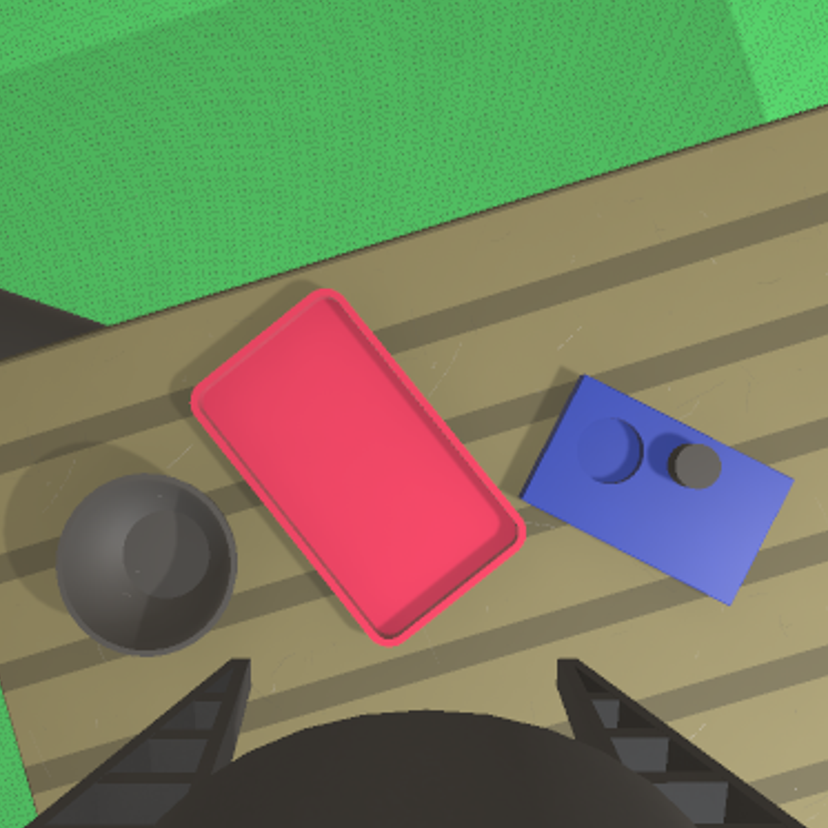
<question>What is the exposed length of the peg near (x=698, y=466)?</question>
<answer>0.012 metres</answer>
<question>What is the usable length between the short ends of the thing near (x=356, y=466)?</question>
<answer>0.161 metres</answer>
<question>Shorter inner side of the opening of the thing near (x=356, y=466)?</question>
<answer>0.090 metres</answer>
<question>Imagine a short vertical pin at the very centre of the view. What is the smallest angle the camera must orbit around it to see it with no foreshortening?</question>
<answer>89°</answer>
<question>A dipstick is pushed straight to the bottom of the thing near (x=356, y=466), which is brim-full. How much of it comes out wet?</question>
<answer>0.010 metres</answer>
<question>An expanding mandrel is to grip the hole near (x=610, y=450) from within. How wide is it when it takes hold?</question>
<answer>0.034 metres</answer>
